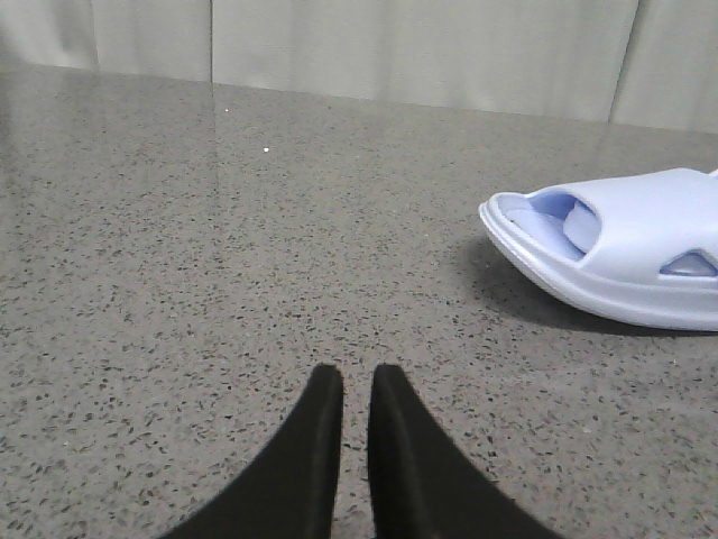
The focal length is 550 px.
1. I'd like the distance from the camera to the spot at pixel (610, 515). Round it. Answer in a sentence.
The camera's distance to the spot at pixel (610, 515) comes out to 18cm.
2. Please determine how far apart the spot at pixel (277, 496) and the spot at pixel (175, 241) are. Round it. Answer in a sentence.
The real-world distance between the spot at pixel (277, 496) and the spot at pixel (175, 241) is approximately 25cm.
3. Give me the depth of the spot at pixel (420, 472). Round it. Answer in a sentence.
The spot at pixel (420, 472) sits 8cm from the camera.
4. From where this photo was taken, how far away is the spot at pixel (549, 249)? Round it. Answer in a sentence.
The distance from the camera to the spot at pixel (549, 249) is 24cm.
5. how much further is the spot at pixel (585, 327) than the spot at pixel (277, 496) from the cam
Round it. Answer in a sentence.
The spot at pixel (585, 327) is more remote from the camera than the spot at pixel (277, 496) by 19cm.
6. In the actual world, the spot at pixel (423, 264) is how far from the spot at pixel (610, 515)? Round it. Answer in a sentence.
A string stretched from the spot at pixel (423, 264) to the spot at pixel (610, 515) would measure 15cm.
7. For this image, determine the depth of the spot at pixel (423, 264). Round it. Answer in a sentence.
The depth at the spot at pixel (423, 264) is 30cm.
